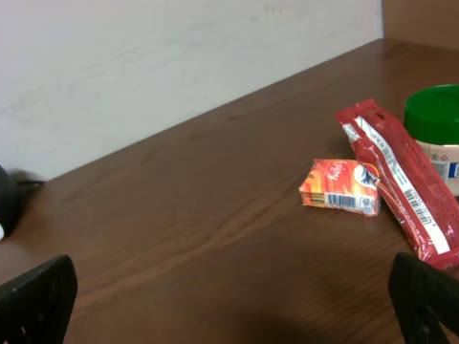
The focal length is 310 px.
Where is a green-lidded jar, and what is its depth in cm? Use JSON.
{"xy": [449, 110], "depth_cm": 25.4}
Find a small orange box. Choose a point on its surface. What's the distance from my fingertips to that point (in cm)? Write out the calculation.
Where the fingertips would meet: pixel (228, 284), depth ≈ 9.5 cm
Small orange box: pixel (338, 187), depth ≈ 29.6 cm
Ahead = object depth - fingertip depth = 29.6 - 9.5 = 20.1 cm
Right of the fingertips ≈ 10.4 cm
Down from the fingertips ≈ -1.9 cm
Distance = √(ahead² + right² + down²) = √(20.1² + 10.4² + (-1.9)²) = 22.7 cm
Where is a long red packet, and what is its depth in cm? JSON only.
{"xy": [448, 245], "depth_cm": 23.1}
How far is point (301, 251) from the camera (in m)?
0.284
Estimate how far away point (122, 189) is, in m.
0.466
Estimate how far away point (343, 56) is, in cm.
64.0
